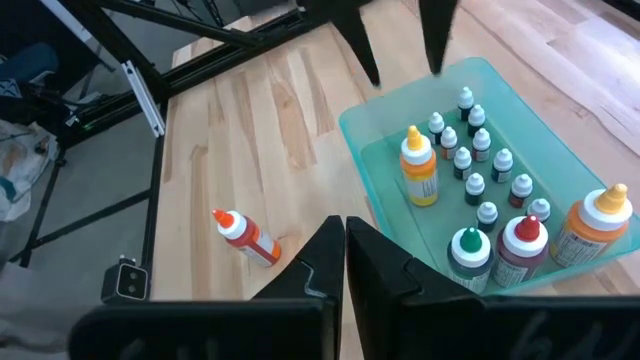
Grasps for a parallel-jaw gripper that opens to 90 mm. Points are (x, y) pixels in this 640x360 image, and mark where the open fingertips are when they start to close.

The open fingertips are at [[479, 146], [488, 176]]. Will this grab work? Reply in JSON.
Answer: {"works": false, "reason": "blocked"}

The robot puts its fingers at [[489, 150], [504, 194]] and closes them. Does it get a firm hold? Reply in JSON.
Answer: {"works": false, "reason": "blocked"}

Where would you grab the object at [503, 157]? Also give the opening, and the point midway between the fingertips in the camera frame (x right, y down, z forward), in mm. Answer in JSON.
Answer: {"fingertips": [[484, 170], [518, 170]], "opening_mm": 32, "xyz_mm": [199, -8, 353]}

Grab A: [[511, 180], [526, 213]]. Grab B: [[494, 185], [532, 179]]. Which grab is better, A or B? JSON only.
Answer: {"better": "A", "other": "blocked"}

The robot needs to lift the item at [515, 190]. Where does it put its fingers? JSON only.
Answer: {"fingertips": [[505, 186], [533, 205]]}

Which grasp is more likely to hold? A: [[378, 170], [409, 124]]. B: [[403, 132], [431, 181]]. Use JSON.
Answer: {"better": "B", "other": "misses"}

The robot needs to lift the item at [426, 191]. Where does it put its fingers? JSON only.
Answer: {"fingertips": [[402, 180], [434, 131]]}

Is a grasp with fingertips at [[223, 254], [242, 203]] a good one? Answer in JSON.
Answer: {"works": true}

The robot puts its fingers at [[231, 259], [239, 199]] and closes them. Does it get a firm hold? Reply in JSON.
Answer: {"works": true}

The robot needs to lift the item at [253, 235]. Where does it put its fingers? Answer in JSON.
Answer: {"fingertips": [[221, 248], [252, 209]]}

